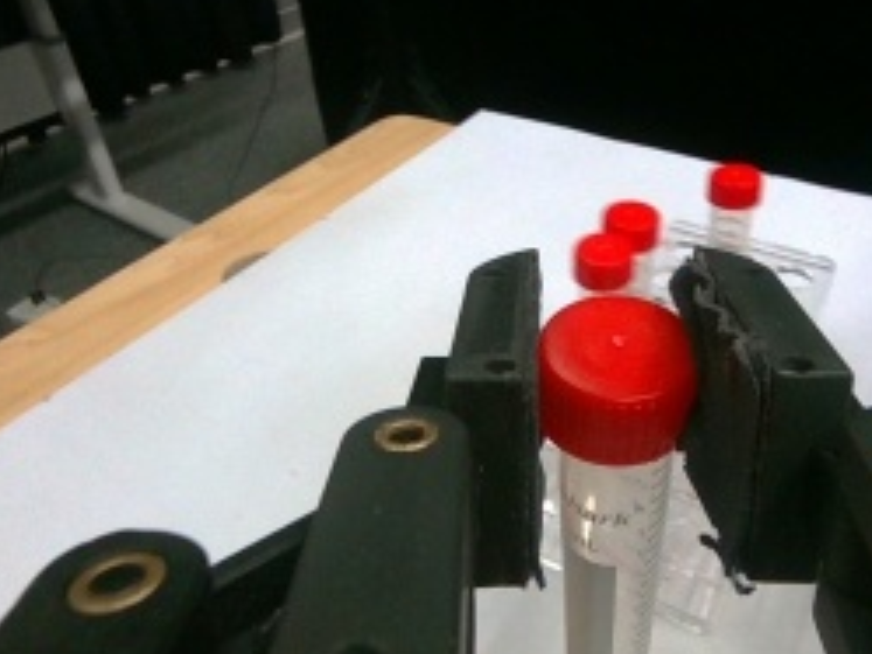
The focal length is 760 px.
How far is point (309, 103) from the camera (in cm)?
218.3
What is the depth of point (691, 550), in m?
0.281
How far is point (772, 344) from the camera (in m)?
0.077
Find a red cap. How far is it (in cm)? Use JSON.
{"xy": [618, 372], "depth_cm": 8.5}
